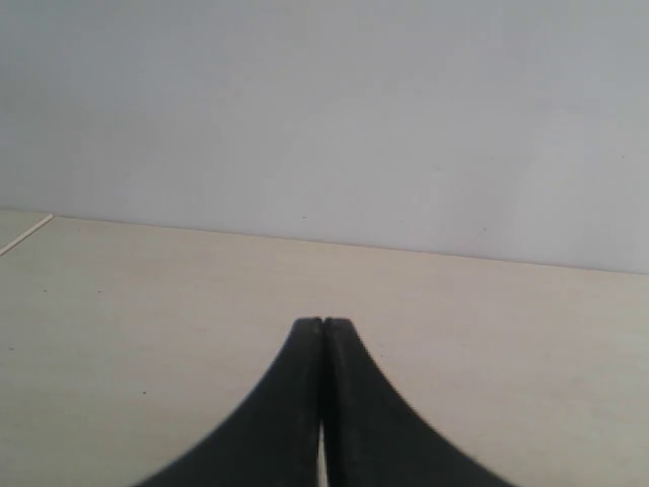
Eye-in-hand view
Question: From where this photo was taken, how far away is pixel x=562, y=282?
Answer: Estimated at 0.652 meters.

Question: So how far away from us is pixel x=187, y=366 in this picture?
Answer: About 0.440 meters from the camera.

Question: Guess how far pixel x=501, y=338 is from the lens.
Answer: 0.521 meters from the camera.

